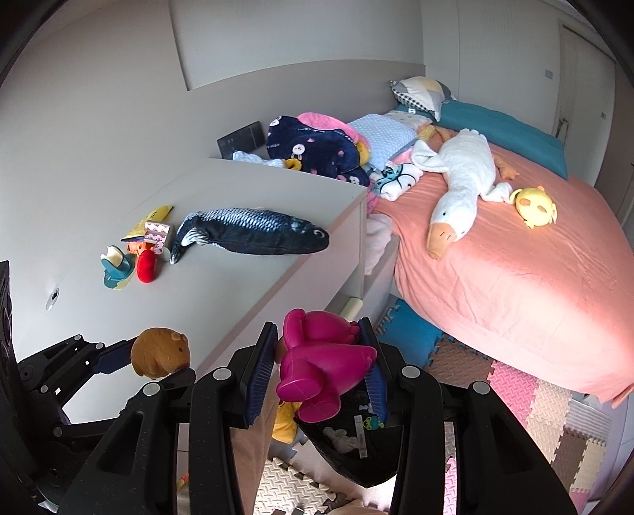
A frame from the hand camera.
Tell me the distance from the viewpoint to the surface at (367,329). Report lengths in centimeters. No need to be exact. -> 11
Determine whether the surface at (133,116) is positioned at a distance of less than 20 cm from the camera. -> no
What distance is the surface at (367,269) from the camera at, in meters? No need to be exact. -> 0.66
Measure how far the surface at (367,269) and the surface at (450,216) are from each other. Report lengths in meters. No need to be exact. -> 0.30
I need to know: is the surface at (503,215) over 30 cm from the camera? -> yes
